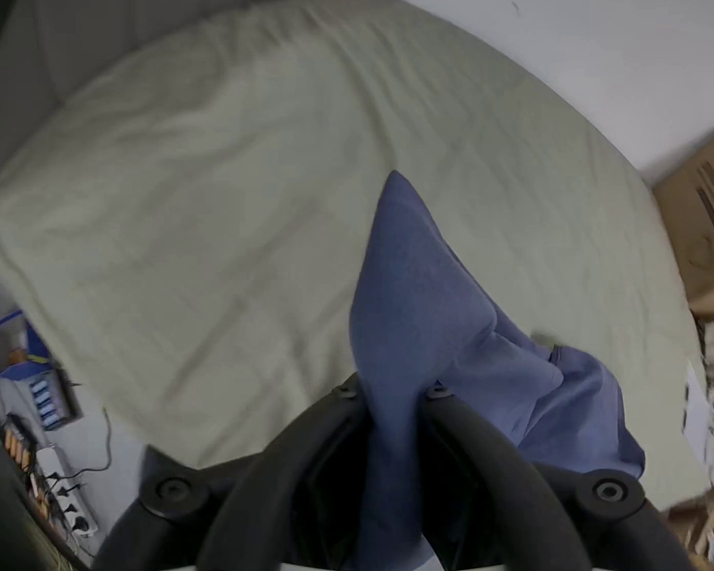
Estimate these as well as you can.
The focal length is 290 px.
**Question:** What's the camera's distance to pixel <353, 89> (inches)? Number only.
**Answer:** 14.0

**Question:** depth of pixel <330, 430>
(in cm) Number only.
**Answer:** 7.5

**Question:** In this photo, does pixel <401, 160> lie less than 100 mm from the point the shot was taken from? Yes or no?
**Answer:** no

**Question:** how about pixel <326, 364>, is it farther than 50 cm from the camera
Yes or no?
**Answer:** no

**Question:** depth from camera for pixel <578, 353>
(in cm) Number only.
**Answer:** 28.6

